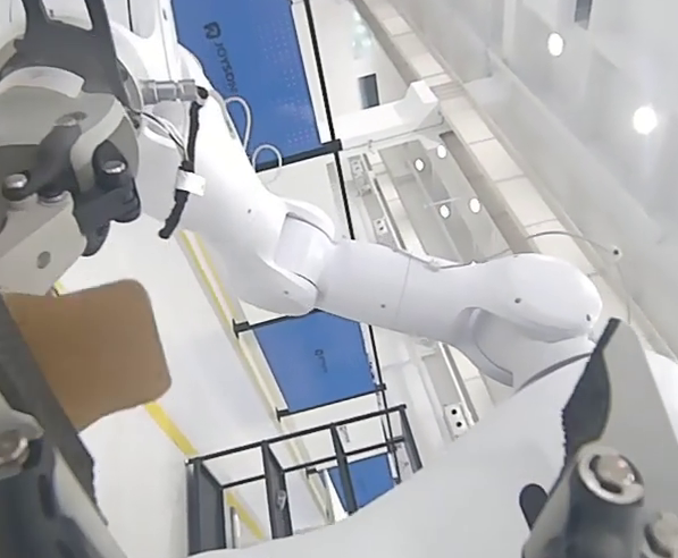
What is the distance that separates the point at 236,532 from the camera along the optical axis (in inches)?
112.15

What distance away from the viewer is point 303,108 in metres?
3.31

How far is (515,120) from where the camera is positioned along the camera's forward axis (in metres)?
5.95

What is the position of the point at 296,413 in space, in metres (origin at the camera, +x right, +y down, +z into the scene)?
(-0.382, 1.220, 4.894)

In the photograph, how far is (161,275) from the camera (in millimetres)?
3021

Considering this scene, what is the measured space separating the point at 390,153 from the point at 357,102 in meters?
0.72

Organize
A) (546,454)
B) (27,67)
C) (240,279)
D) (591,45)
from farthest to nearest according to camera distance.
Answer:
(591,45) > (240,279) > (546,454) > (27,67)

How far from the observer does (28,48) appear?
24.1cm

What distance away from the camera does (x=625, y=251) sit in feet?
16.51

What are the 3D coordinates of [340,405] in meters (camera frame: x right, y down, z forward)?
(0.009, 1.124, 4.809)

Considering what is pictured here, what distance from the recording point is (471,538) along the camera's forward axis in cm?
40.7

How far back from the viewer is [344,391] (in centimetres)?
489.1

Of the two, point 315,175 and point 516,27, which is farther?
point 516,27

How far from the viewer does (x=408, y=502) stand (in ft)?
1.55

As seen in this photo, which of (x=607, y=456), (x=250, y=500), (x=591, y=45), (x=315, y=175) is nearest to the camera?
(x=607, y=456)

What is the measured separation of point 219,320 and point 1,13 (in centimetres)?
259.0

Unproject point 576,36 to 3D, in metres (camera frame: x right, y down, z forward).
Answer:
(2.133, -2.179, 4.949)

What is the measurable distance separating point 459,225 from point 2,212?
251.75 inches

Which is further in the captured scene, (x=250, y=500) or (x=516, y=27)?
(x=516, y=27)

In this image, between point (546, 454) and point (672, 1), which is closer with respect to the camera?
point (546, 454)

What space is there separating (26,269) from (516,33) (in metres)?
6.18

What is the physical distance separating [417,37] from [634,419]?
7.42 metres

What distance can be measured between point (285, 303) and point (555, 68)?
557.8cm
